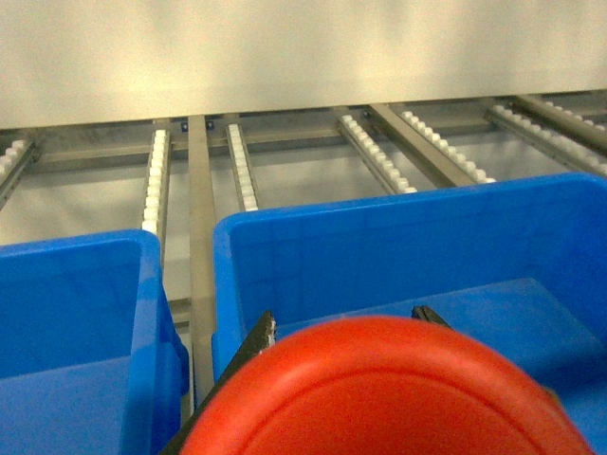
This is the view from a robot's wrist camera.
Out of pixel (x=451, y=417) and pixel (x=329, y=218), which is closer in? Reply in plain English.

pixel (x=451, y=417)

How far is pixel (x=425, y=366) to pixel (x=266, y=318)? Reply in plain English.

Around 0.057 m.

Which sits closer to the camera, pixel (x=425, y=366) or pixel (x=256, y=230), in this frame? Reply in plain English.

Pixel (x=425, y=366) is closer to the camera.

